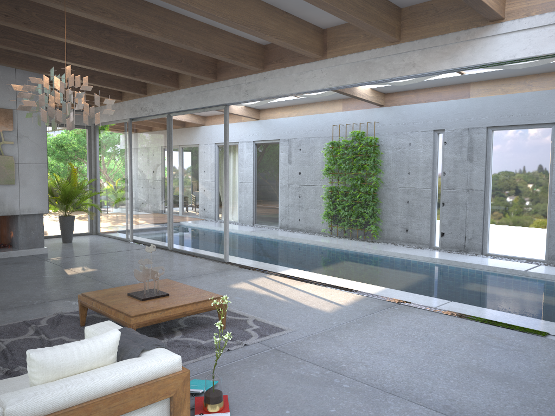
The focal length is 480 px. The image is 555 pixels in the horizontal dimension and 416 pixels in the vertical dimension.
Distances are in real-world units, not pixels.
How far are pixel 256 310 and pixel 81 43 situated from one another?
431 centimetres

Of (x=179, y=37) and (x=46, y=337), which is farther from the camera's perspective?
(x=179, y=37)

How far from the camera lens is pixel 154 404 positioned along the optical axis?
2725mm

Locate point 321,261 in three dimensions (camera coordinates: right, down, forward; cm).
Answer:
(83, 100, 899)

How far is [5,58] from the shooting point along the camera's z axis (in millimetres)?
7986

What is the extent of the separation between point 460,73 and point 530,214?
2.89 m

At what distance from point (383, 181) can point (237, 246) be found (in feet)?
11.8

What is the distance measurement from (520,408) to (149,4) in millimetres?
5699

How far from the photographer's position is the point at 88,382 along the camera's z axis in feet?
8.10

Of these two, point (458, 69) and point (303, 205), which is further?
point (303, 205)

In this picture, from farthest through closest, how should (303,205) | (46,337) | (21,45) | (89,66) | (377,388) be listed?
(303,205), (89,66), (21,45), (46,337), (377,388)

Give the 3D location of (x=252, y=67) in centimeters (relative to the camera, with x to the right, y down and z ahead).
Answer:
(-38, -210, 718)

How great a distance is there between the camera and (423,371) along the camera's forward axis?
3.88 meters

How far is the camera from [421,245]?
33.7 feet

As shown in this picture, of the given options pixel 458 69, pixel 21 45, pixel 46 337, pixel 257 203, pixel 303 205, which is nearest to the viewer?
pixel 46 337

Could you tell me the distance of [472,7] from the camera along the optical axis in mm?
4559

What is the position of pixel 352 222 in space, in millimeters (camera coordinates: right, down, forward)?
(1754, 338, 11313)

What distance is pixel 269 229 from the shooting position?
1328 cm

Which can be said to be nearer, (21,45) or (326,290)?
(326,290)

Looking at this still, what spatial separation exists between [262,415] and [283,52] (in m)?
5.27

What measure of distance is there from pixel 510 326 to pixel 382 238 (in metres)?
5.97

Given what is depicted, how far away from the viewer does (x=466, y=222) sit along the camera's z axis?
376 inches

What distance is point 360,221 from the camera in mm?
11075
